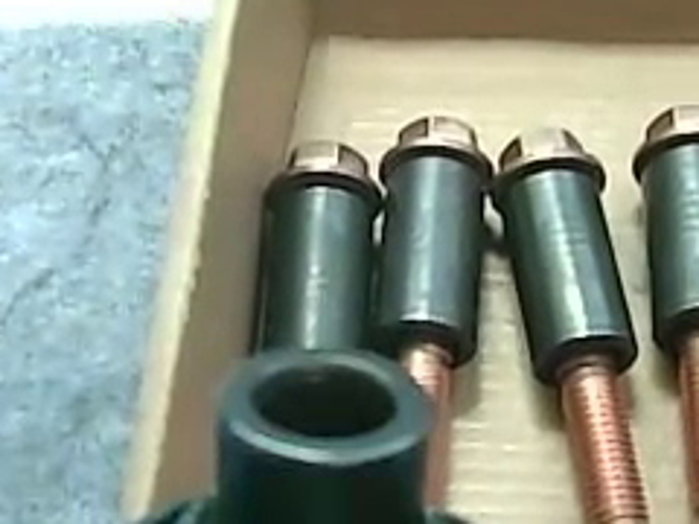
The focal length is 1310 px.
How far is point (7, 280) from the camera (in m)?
0.24
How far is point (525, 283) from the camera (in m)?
0.22
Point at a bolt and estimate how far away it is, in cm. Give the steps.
Position in the image: (581, 342)
Opposite edges: (531, 350), (634, 330)
Span in the image = sqrt((634 - 531)**2 + (350 - 330)**2) = 105 px
Physical span ~ 1.7 cm
Depth = focal length * physical span / span in the image = 1310 * 1.7 / 105 = 21.2 cm
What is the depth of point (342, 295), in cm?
21.9
